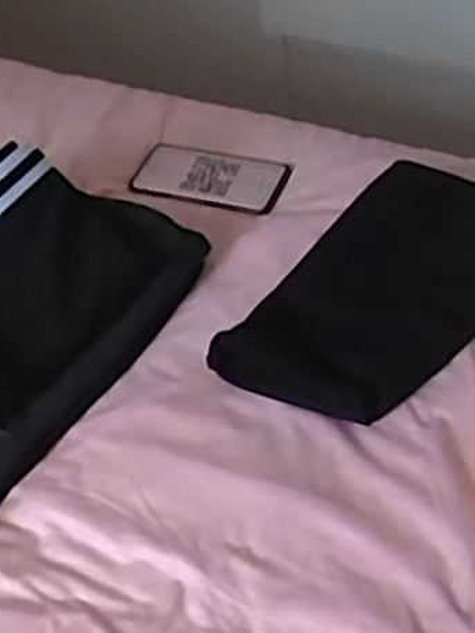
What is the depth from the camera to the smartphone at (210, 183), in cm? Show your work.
Edges: (140, 165), (282, 191)
True size across the view ≈ 15.3 cm
Size in pixels = √((282 - 140)² + (191 - 165)²) = 144 px
Focal length ≈ 880 px
Depth = focal length × true size / size in pixels = 880 × 15.3 / 144 = 93.5 cm
